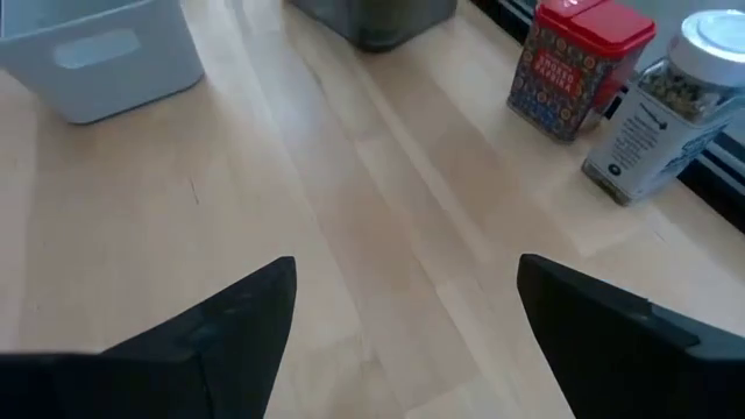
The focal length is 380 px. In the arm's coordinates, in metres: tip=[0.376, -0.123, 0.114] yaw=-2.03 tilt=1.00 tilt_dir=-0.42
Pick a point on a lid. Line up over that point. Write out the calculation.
Lid: pixel (707, 45)
Where the gripper would land: (406, 376)
Gap right in the image ≈ 0.145 m
Gap up in the image ≈ 0.117 m
Image right, in the arm's axes = (cos(yaw), sin(yaw)) = (cos(-2.03), sin(-2.03)) = (-0.443, -0.896)
Image up, in the arm's axes = (-sin(yaw), cos(yaw)) = (0.896, -0.443)
Move = gap right × image right + gap up × image up = 0.145 × (-0.443, -0.896) + 0.117 × (0.896, -0.443) = (0.041, -0.182) m
Goal = tip + move = (0.376, -0.123) + (0.041, -0.182) = (0.417, -0.305) m
Length of the move = √(0.041² + (-0.182)²) = 0.187 m
Lined up to begin with (within 0.02 m)? 0.187 ≥ 0.02, so no
